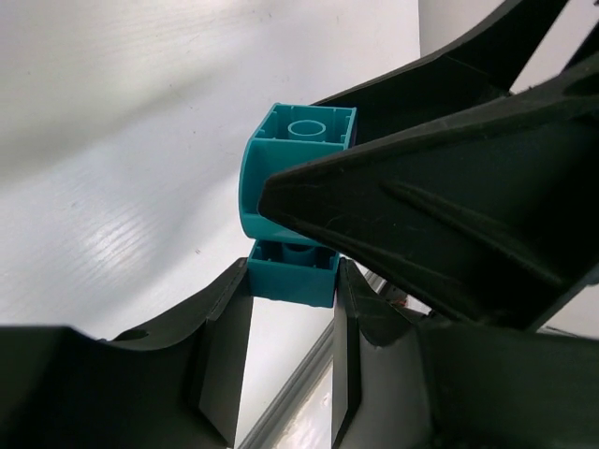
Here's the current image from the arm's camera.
Which of these is closer to the viewer: point <385, 258> or point <549, 161>? -> point <549, 161>
Give me the depth of point <284, 221>. (Unit: cm) Number only. -> 10.5
Please report the distance between the lens and point <381, 161>. (Unit: cm) Number only. -> 9.1
Taking depth into account, what's the distance between point <549, 161> and point <175, 311>, in cm? Number only. -> 9.5
Report the depth value at point <299, 396>. (Unit: cm) Number only. -> 39.9
Quick check: how far is point <284, 221> from point <385, 258>, in cm? Number only. -> 3.0
Looking at this photo, what's the depth of point <328, 208>, in cm? Number only. -> 10.0
Measure how far point <381, 161> and point <299, 396> are from each other. (Unit: cm) Number only. -> 36.8
